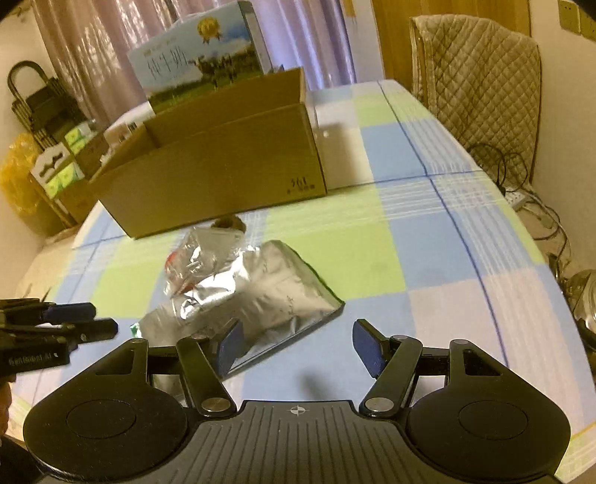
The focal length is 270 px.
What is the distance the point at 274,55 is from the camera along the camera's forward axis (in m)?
1.220

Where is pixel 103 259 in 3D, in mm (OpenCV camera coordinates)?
(-345, 2, 410)

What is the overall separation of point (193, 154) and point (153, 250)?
0.169 meters

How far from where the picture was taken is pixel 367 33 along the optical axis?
63.9 cm

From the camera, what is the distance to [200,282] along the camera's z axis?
0.220m

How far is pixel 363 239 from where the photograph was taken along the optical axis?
0.294 metres

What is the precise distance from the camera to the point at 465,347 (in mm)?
77

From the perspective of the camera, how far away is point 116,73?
47.12 inches

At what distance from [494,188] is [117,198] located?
0.529 m

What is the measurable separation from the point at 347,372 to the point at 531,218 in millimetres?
785

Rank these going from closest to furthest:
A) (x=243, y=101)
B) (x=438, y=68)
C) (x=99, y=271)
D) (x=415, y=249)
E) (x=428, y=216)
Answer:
(x=415, y=249)
(x=428, y=216)
(x=99, y=271)
(x=243, y=101)
(x=438, y=68)

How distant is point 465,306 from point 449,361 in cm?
17.5

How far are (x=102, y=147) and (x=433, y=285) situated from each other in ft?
5.114

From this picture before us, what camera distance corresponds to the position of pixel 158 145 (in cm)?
49.4

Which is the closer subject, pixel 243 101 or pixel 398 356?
pixel 398 356

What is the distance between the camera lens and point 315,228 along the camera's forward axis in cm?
32.3

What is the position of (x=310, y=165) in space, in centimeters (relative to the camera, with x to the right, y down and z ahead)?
(1.6, -11.0, 31.8)

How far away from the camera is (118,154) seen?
385mm

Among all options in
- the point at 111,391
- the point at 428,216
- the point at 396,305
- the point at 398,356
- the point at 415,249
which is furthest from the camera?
the point at 428,216

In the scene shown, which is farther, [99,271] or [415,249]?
[99,271]

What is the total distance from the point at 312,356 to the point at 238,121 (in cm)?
24.6

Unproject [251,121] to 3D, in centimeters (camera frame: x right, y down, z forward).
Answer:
(-4.9, -14.6, 27.2)

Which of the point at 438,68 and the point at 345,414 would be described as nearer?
the point at 345,414
